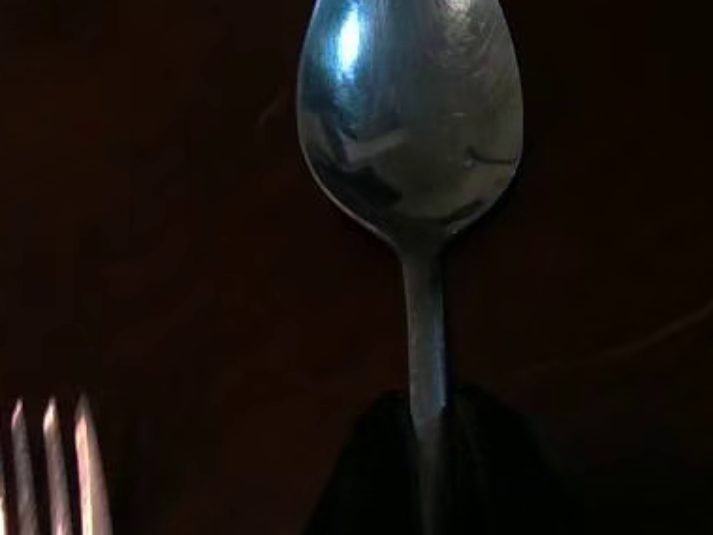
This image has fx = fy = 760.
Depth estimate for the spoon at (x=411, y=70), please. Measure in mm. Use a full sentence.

The spoon at (x=411, y=70) is at a depth of 116 millimetres.

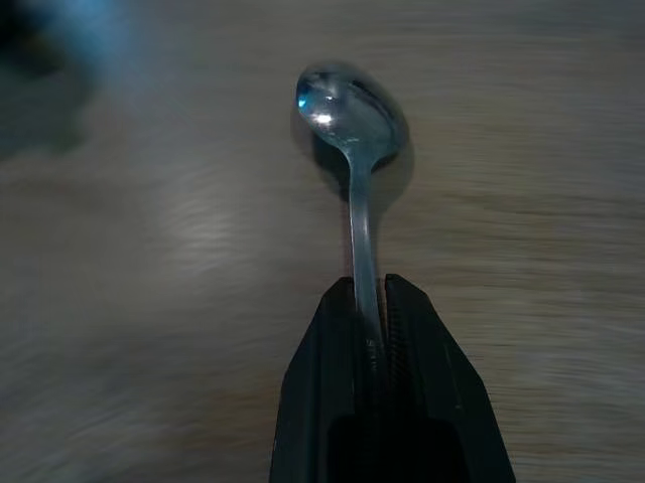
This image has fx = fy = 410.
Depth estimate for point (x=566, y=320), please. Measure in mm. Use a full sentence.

Point (x=566, y=320) is at a depth of 104 millimetres.

